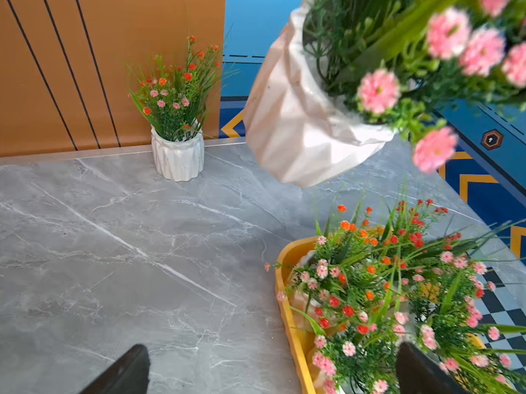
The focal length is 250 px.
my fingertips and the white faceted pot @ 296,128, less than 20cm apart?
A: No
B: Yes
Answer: B
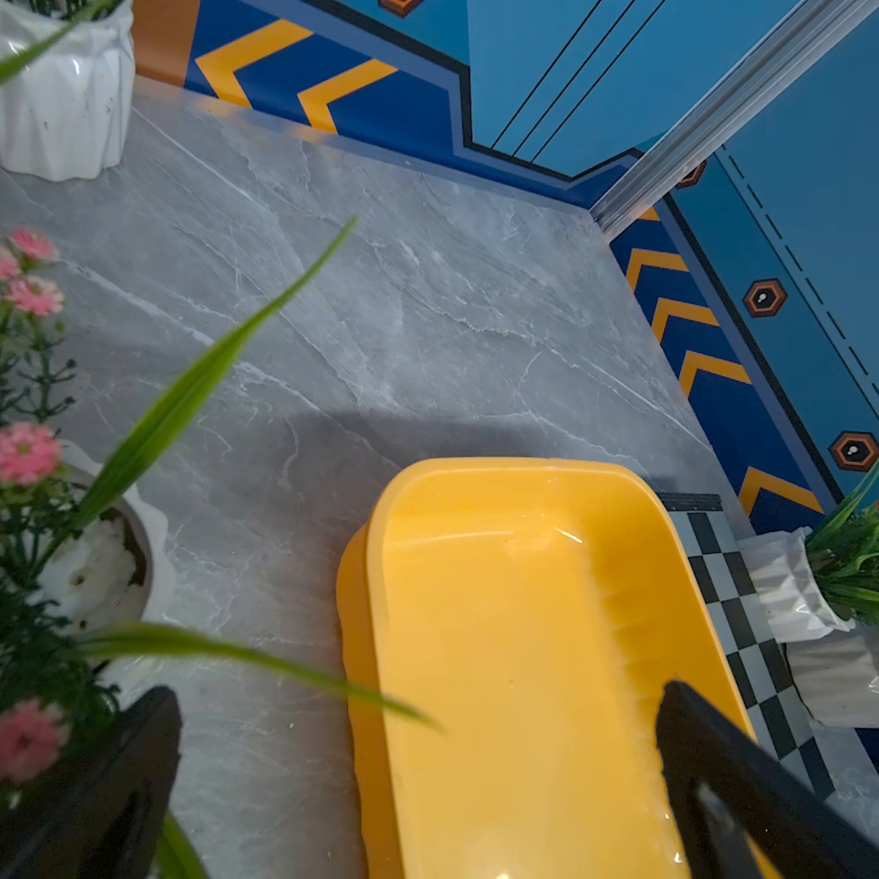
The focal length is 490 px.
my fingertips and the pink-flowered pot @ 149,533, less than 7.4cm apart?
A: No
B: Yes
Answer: A
